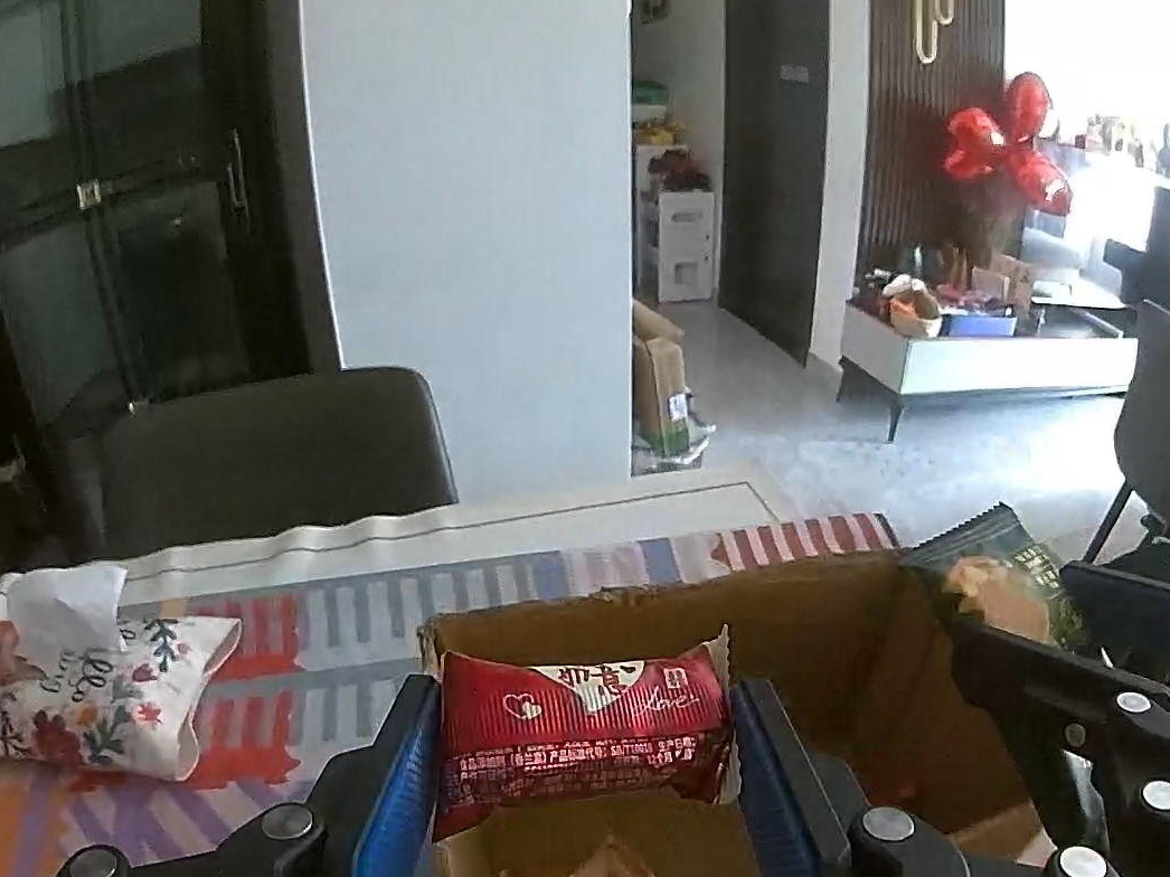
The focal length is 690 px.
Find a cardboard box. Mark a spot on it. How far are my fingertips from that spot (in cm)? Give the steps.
Where the fingertips would meet: pixel (583, 697), depth ≈ 13.1 cm
Cardboard box: pixel (659, 371), depth ≈ 148.9 cm
Forward = object depth - fingertip depth = 148.9 - 13.1 = 135.8 cm
Right of the fingertips ≈ 16.5 cm
Down from the fingertips ≈ -35.8 cm
Total distance = sqrt(forward^2 + right^2 + down^2) = sqrt(135.8^2 + 16.5^2 + (-35.8)^2) = 141.4 cm
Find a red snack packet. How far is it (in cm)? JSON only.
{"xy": [522, 735], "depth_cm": 10.3}
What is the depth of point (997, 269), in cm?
213.8
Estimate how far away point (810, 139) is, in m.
2.400
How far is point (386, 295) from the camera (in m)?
1.232
